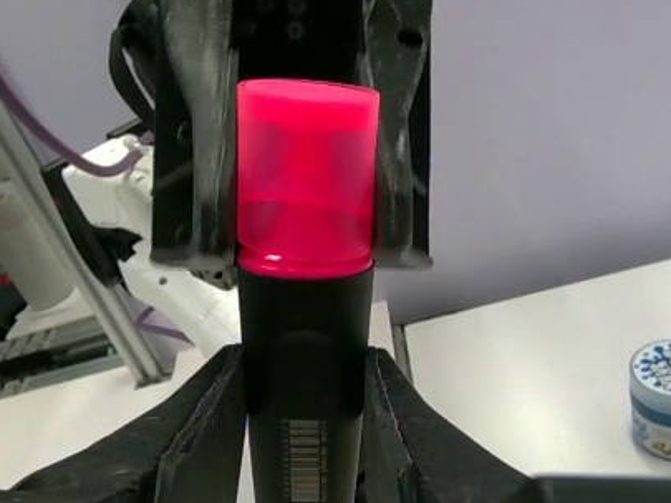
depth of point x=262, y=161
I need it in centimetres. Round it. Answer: 12 cm
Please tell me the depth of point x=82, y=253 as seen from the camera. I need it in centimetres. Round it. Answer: 55 cm
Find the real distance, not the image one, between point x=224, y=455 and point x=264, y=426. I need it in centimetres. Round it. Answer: 4 cm
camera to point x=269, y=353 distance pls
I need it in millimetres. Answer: 132 mm
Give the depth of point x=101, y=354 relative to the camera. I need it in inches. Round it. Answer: 36 in
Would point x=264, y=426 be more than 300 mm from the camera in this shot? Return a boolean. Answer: false
